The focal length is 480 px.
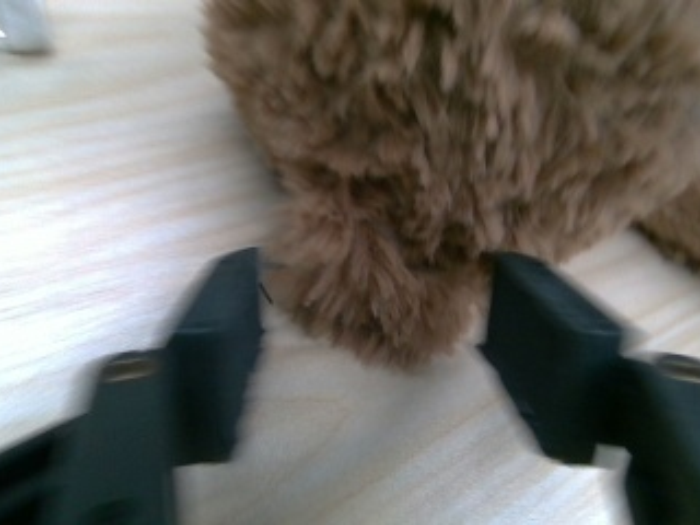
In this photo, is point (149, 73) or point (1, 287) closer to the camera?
point (1, 287)

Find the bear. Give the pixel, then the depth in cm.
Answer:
(386,296), 9.3 cm

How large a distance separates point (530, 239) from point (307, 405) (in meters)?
0.058

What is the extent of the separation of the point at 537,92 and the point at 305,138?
1.53 inches

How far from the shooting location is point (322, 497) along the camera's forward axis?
0.096 metres

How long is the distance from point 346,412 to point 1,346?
73 millimetres

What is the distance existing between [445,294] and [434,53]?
1.78 inches

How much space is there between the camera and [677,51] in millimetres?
68

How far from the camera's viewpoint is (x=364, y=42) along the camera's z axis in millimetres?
73

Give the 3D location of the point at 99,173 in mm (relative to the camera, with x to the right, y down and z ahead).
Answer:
(-66, -23, 122)

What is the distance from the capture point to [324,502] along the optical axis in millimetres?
95

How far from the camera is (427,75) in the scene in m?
0.073

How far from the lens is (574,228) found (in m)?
0.089

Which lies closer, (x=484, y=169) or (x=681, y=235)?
(x=484, y=169)

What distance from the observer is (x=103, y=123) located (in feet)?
0.433

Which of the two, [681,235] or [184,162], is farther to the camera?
[681,235]

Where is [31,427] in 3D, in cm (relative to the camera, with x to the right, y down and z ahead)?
(-6.0, 3.1, 8.7)

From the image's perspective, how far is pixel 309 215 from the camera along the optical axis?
9.1cm
